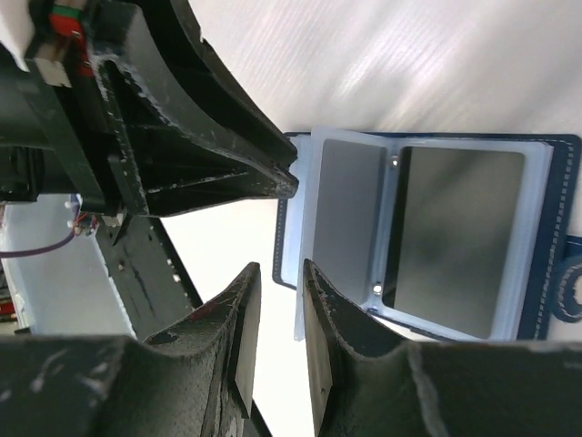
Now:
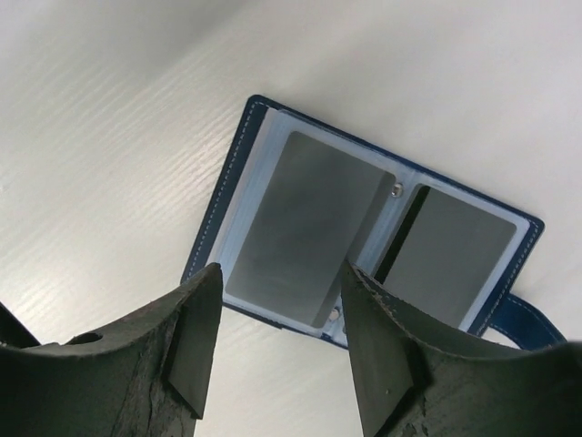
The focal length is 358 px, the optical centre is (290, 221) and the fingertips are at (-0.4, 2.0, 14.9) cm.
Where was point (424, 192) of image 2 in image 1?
[407, 153]
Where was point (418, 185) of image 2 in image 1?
[406, 149]
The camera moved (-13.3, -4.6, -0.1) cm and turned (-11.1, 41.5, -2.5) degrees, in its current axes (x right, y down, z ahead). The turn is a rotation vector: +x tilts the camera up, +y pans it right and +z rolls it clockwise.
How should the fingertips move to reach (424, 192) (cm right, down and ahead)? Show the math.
Same point in image 1: (407, 153)
Lens distortion: small
Without the rotation = (407, 153) rotated by (11.1, -41.5, 2.5) degrees = (138, 70)
Shift in x = 138 - 424 = -286 px
Pixels from centre = 138 - 290 = -152 px
Depth = (focal length · move right - pixels from centre · move ahead) / shift = (358 · (-13.3) - (-152) · (-0.1)) / (-286) = (-4761.4 - 15.2) / (-286) = -4776.6 / (-286) = 16.7 cm
Right of the camera = (x - centre x) · depth / focal length = (424 - 290) · 16.7 / 358 = 6.3 cm
Down from the camera = (y - centre y) · depth / focal length = (192 - 221) · 16.7 / 358 = -1.4 cm
From the fingertips = (right, down, depth) - fingertips = (6.3, -1.4, 16.7) - (-0.4, 2.0, 14.9) = (6.7, -3.4, 1.8) cm
Is that point where the fingertips would close? no
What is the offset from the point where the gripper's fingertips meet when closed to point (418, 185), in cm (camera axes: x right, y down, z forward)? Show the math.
Same point in image 1: (406, 149)
Lens distortion: small
Without the rotation = (406, 149) rotated by (11.1, -41.5, 2.5) degrees = (137, 65)
Shift in x = 137 - 418 = -281 px
Pixels from centre = 137 - 290 = -153 px
Depth = (focal length · move right - pixels from centre · move ahead) / shift = (358 · (-13.3) - (-153) · (-0.1)) / (-281) = (-4761.4 - 15.3) / (-281) = -4776.7 / (-281) = 17.0 cm
Right of the camera = (x - centre x) · depth / focal length = (418 - 290) · 17.0 / 358 = 6.1 cm
Down from the camera = (y - centre y) · depth / focal length = (185 - 221) · 17.0 / 358 = -1.7 cm
From the fingertips = (right, down, depth) - fingertips = (6.1, -1.7, 17.0) - (-0.4, 2.0, 14.9) = (6.5, -3.7, 2.1) cm
Is that point where the fingertips would close? no
